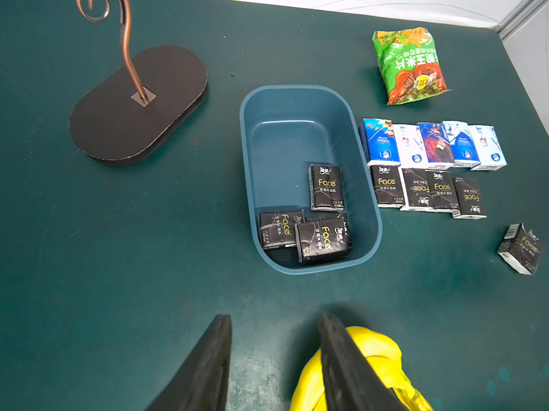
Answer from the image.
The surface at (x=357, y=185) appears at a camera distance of 32 cm.
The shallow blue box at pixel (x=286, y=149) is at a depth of 36 cm.
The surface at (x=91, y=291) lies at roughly 28 cm from the camera.
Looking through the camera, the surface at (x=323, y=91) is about 33 cm away.
